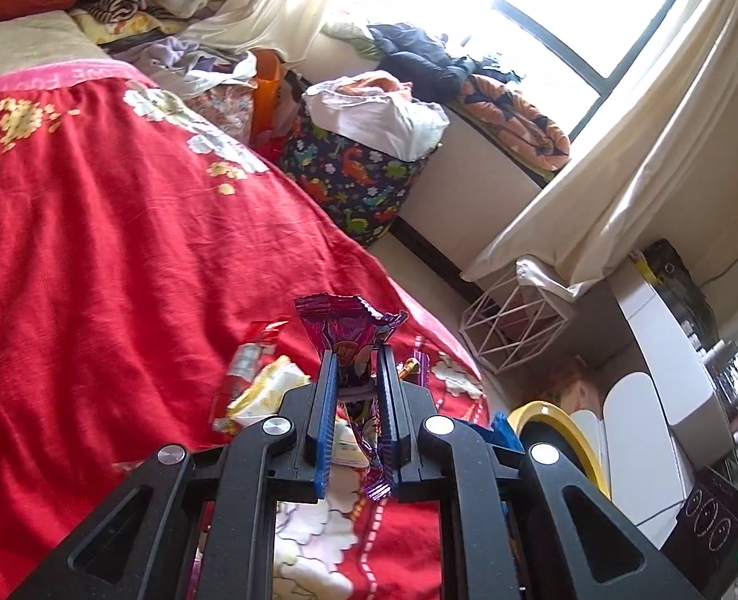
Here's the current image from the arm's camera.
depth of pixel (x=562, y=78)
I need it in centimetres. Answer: 149.9 cm.
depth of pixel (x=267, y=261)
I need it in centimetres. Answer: 29.8 cm.
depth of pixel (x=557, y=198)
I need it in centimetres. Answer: 112.0 cm.
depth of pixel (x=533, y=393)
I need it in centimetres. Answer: 135.2 cm.
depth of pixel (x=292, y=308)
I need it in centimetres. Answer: 29.2 cm.
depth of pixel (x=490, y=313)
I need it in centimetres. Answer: 144.6 cm.
